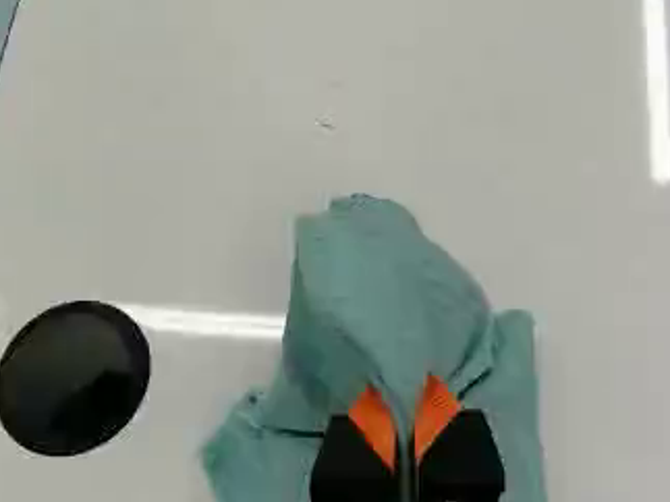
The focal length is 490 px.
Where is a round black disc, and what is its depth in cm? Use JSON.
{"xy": [73, 378], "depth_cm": 27.6}
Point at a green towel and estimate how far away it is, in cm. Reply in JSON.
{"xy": [386, 291], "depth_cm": 18.5}
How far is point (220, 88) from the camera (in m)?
0.332
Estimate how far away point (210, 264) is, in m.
0.299
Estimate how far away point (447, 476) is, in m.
0.137
